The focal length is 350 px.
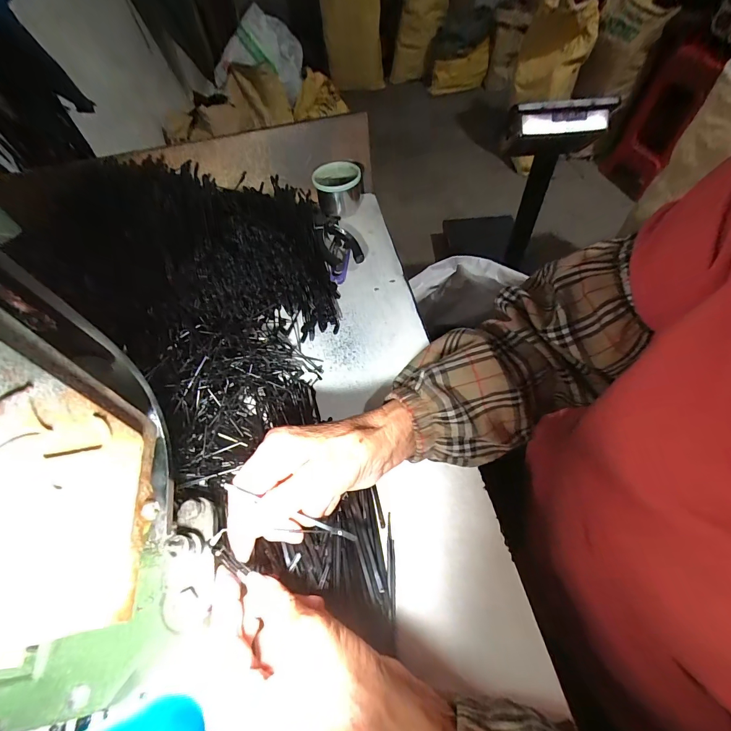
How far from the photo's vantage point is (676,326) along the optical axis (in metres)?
0.21

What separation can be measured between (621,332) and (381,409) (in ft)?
0.59

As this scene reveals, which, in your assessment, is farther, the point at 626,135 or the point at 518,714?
the point at 626,135

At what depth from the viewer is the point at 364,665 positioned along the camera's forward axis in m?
0.17

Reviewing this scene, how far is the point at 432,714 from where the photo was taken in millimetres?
170

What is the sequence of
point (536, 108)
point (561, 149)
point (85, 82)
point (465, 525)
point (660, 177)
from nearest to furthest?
1. point (465, 525)
2. point (536, 108)
3. point (561, 149)
4. point (660, 177)
5. point (85, 82)

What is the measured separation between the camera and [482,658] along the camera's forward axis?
0.792ft

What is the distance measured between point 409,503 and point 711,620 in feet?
0.59

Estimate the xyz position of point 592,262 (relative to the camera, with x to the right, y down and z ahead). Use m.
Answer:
(0.174, -0.079, 0.272)

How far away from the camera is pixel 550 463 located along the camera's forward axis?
1.149 feet

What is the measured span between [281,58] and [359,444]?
2243mm

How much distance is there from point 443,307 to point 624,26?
2.17 meters

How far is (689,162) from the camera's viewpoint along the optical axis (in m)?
1.05

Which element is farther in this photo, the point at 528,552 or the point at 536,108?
the point at 536,108

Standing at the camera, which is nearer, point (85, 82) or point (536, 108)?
point (536, 108)

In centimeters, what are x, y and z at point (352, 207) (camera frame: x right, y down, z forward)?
(-2.0, -24.4, 54.7)

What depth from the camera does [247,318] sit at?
393 mm

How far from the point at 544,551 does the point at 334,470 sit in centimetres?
27.4

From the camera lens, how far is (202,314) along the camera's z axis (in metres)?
0.36

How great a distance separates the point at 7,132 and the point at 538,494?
0.93 meters

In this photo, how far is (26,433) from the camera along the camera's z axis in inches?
4.41

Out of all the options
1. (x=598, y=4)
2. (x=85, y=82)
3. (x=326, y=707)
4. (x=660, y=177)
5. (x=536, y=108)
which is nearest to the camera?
(x=326, y=707)

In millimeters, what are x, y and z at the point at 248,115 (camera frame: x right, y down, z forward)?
(-478, -1024, 1456)
